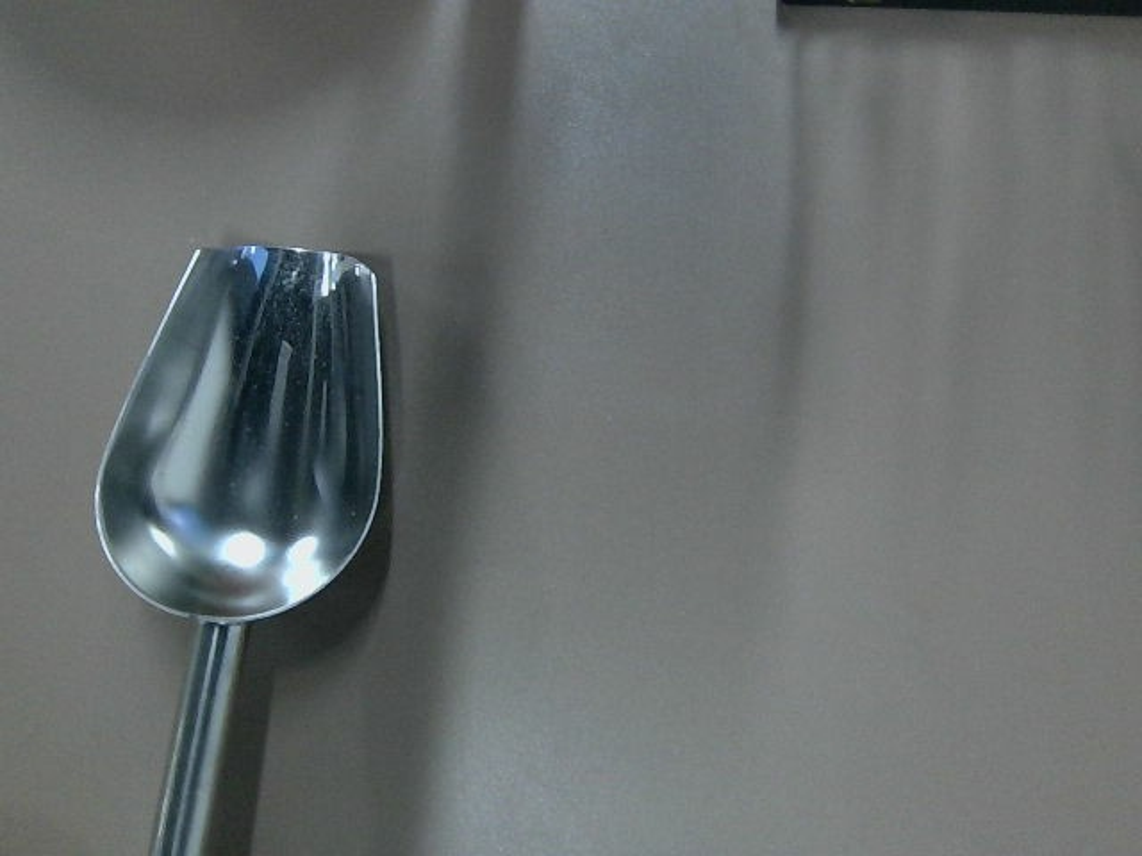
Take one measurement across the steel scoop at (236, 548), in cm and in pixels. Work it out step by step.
Real size ≈ 8.4 cm
Edge pixels: (99, 487), (322, 586)
Size in the image = √((322 − 99)² + (586 − 487)²) = 244 px
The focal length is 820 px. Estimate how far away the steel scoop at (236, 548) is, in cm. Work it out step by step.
Distance = focal length × real size ÷ size in the image = 820 × 8.4 ÷ 244 = 28.2 cm
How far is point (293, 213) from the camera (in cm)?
33.7
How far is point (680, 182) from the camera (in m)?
0.341
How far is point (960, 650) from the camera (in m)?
0.329
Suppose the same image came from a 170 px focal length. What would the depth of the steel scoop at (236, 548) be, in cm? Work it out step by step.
Distance = focal length × real size ÷ size in the image = 170 × 8.4 ÷ 244 = 5.9 cm
